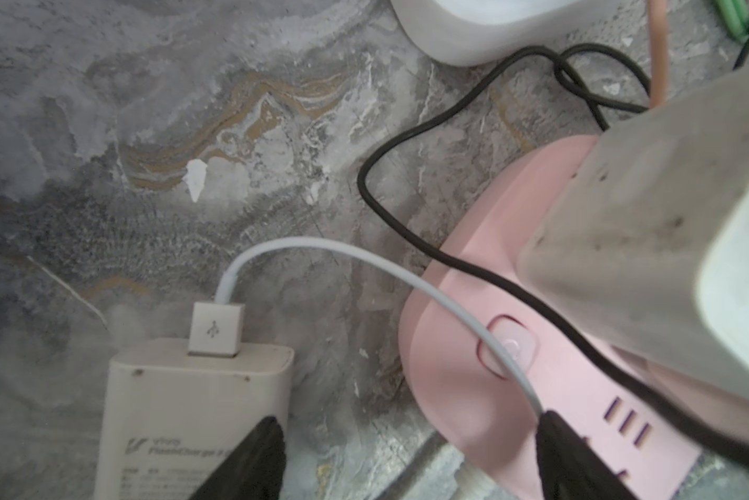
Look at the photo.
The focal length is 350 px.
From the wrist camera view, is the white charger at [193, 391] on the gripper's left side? yes
